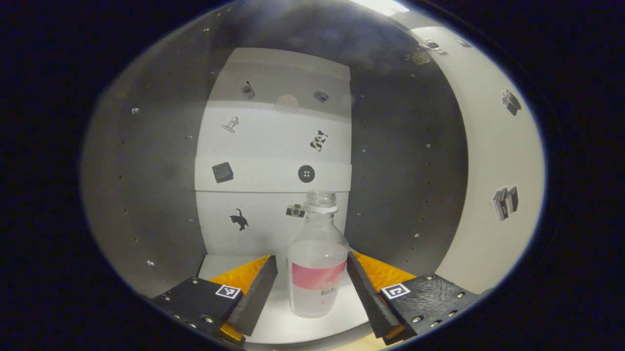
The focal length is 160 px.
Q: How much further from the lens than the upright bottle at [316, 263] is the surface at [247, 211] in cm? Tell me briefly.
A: About 19.9 cm further away.
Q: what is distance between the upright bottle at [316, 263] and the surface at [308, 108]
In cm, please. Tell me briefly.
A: Looks like 37.6 cm.
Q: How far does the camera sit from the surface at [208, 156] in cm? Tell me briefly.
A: The depth is 27.3 cm.
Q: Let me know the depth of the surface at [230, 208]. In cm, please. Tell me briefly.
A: That's 29.6 cm.
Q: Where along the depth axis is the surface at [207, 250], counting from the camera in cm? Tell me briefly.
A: Looks like 27.4 cm.
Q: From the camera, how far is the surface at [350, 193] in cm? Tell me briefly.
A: About 41.2 cm.
